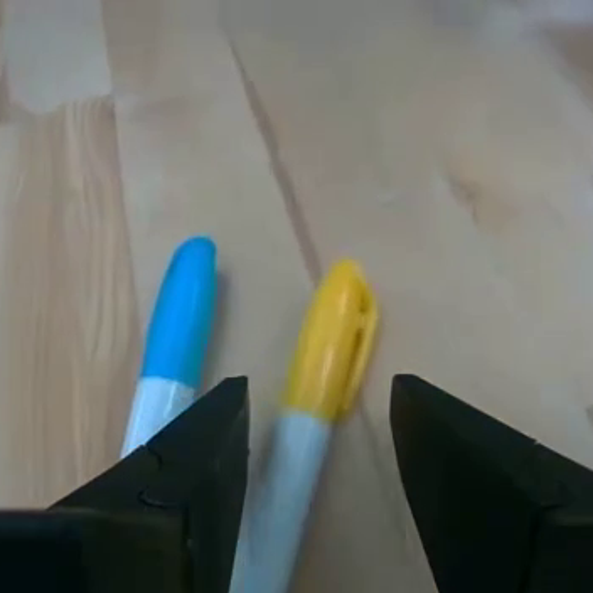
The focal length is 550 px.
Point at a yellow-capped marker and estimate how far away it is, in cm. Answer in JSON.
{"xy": [332, 352], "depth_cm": 11.1}
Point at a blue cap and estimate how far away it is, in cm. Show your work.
Pixel: (179, 334)
Edges: (156, 303), (212, 315)
Span in the image = √((212 − 156)² + (315 − 303)²) = 57 px
Physical span ≈ 1.3 cm
Distance from the camera = focal length × physical span / span in the image = 550 × 1.3 / 57 = 12.5 cm
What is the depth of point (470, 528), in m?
0.074
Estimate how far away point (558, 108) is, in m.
0.153
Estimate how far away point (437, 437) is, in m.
0.083
